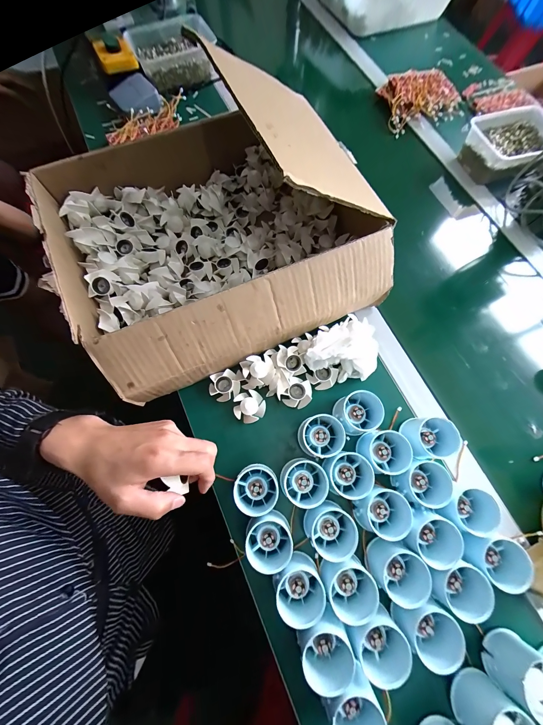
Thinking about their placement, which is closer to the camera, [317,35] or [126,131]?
[126,131]

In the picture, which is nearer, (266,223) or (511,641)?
(511,641)

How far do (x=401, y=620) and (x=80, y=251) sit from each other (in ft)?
2.04

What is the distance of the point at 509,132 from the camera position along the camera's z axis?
570 millimetres

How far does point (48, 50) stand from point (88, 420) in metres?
1.07

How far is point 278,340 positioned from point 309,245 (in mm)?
164

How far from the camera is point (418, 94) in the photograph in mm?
618

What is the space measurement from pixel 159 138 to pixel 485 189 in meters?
0.63

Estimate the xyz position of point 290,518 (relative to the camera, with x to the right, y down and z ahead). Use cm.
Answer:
(2.4, 19.9, 35.7)

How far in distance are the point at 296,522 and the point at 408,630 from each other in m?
0.15

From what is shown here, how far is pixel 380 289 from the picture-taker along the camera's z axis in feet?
1.30

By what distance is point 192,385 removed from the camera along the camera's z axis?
404 millimetres

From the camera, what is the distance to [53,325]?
985mm

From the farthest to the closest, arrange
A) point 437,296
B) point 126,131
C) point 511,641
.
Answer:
1. point 437,296
2. point 126,131
3. point 511,641

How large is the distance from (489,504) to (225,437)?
1.100 feet

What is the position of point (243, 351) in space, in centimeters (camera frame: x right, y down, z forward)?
(-3.7, -1.5, 37.0)

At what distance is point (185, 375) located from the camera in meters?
0.36

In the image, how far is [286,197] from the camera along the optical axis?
0.48m

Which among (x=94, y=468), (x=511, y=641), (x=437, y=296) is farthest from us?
(x=437, y=296)

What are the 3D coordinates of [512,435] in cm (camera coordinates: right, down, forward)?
(34.7, 10.4, 39.9)

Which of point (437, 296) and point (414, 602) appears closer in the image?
point (414, 602)

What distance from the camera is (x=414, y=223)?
92.4cm

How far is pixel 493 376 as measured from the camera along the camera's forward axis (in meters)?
0.43
